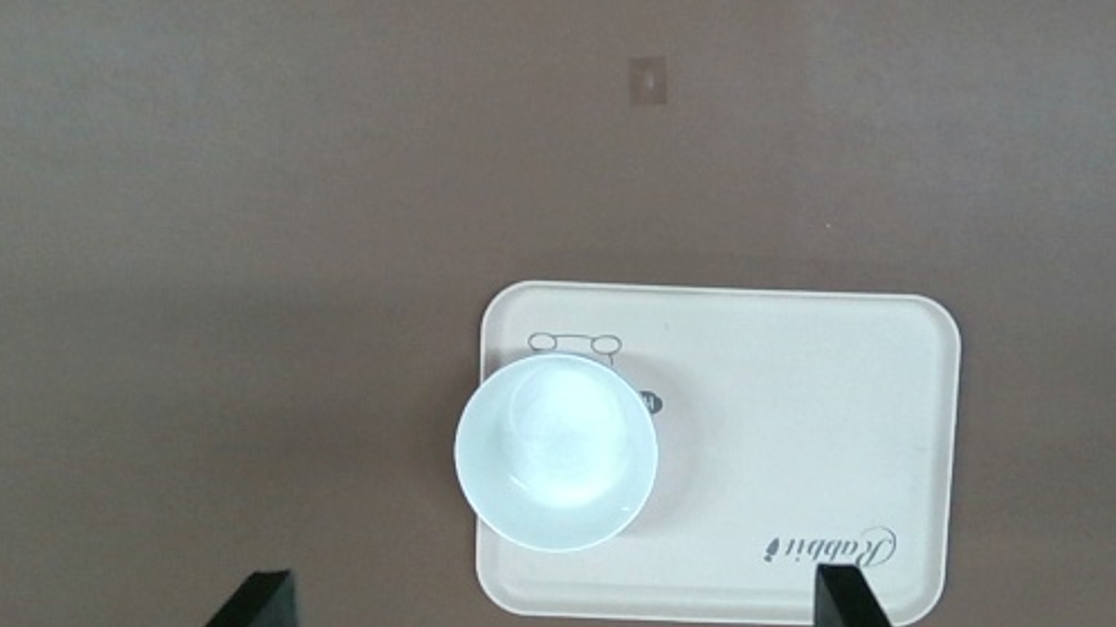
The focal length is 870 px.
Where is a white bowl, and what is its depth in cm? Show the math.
Location: (555, 446)
Endpoints: (454, 451), (656, 451)
Span in the image = 656 − 454 = 202 px
True span ≈ 12.0 cm
Depth = focal length × true span / span in the image = 870 × 12.0 / 202 = 51.7 cm
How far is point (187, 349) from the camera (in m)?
0.565
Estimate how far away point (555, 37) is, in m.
0.548
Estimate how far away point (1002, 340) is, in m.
0.562
